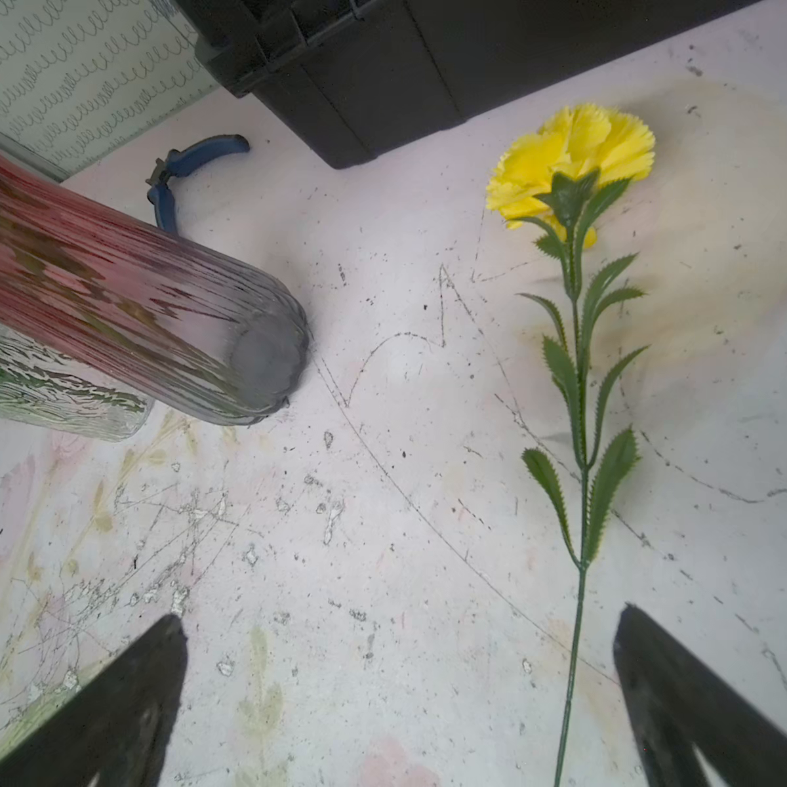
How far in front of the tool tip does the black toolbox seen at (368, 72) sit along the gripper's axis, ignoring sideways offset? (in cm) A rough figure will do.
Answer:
24
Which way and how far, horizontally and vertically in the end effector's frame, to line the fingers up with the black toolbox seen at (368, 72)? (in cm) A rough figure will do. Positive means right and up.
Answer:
-2, 12
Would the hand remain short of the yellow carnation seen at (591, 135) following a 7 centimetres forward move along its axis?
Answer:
Yes.
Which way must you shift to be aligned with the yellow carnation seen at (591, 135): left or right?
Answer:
right
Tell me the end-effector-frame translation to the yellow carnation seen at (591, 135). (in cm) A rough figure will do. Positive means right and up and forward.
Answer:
8, 9, 15
